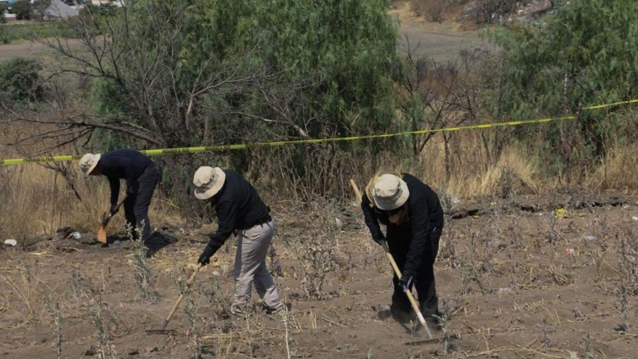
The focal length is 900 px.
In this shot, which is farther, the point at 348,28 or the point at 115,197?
the point at 348,28

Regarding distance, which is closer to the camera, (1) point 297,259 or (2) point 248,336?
(2) point 248,336

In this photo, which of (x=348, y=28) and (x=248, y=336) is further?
(x=348, y=28)

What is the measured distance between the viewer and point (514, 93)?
14657 millimetres

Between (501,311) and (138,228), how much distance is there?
12.8 feet

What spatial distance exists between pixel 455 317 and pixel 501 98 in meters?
7.55

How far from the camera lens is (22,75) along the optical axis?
21.1 m

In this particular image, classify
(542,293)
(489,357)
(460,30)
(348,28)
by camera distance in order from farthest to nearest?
(460,30) → (348,28) → (542,293) → (489,357)

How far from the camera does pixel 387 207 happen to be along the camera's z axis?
668cm

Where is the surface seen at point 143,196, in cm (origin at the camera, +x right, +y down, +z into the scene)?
(-204, 19, 1041)

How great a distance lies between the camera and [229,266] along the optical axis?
32.7 ft

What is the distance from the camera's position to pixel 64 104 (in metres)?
13.9

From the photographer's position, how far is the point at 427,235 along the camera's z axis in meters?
6.96

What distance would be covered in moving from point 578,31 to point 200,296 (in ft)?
29.0

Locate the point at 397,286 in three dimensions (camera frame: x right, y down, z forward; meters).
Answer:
(0.64, 0.88, 7.40)

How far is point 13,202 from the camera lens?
1120 centimetres

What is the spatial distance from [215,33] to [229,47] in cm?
29

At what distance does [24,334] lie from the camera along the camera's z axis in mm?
7558

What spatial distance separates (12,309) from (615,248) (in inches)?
244

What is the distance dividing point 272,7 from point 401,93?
237 cm

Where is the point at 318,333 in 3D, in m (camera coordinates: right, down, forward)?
(0.00, 1.26, 7.30)

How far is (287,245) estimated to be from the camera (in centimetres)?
933

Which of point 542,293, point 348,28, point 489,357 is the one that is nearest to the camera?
point 489,357
